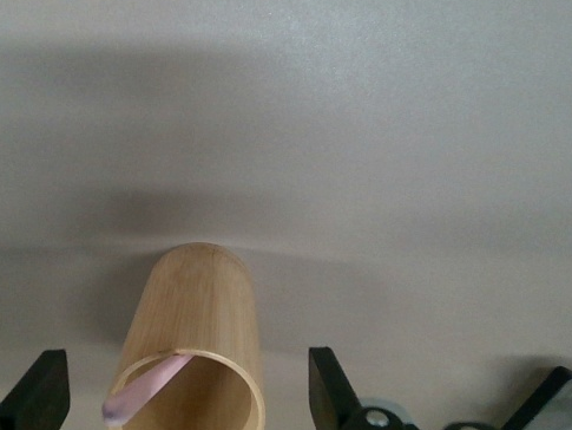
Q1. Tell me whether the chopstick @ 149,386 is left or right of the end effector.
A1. I'm going with left.

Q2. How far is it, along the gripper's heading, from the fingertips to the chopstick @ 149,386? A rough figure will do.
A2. Roughly 2 in.

